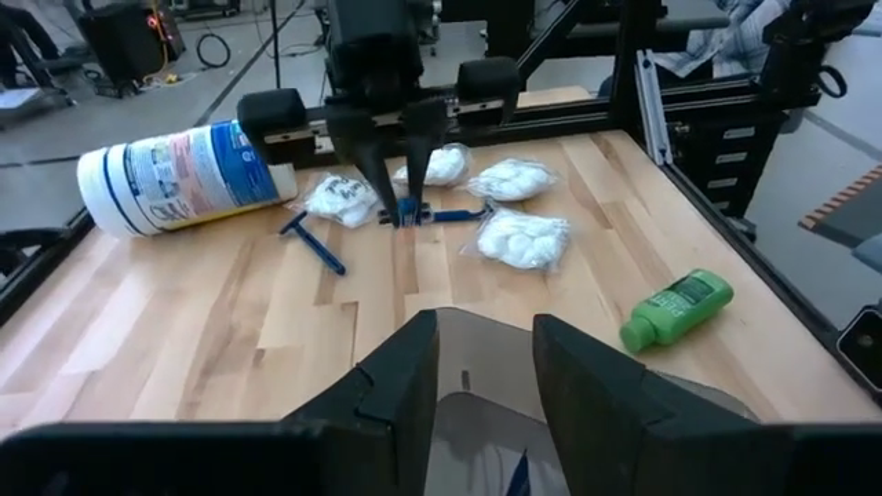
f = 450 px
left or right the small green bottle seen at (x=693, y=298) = right
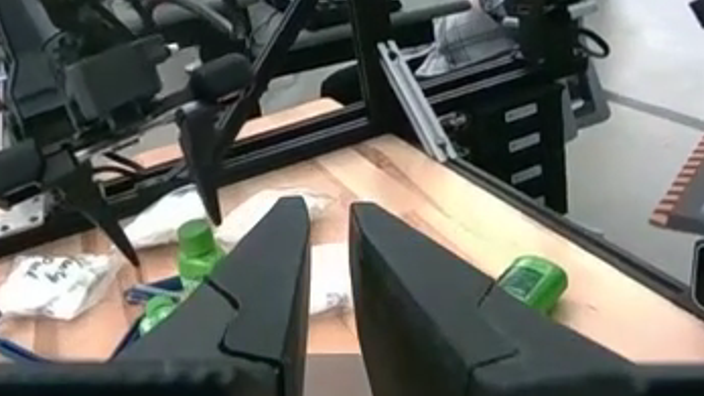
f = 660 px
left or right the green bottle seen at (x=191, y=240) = left
